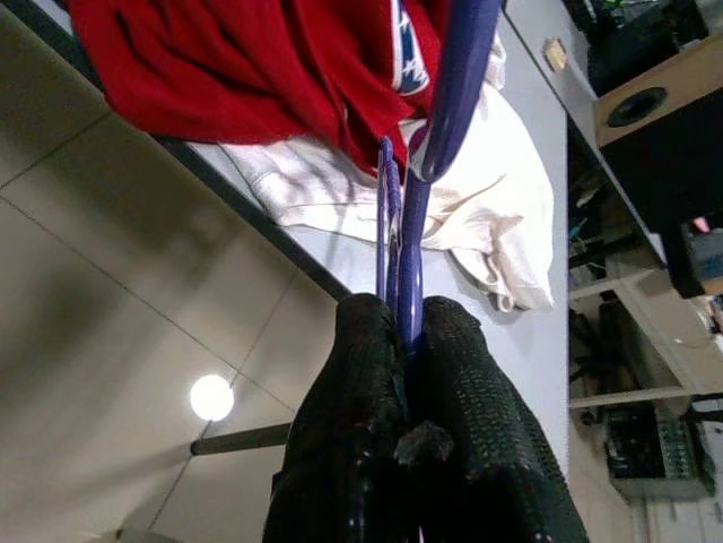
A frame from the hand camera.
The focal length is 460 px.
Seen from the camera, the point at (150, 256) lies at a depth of 96.9 centimeters.
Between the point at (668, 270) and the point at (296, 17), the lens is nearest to the point at (296, 17).
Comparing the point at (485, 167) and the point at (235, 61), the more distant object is the point at (485, 167).
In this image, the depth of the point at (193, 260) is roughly 103.4 centimeters.
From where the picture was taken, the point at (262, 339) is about 109.6 centimeters away.
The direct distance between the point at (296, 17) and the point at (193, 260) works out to 88.7 centimeters.
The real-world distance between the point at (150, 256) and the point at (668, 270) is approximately 119.5 centimeters.
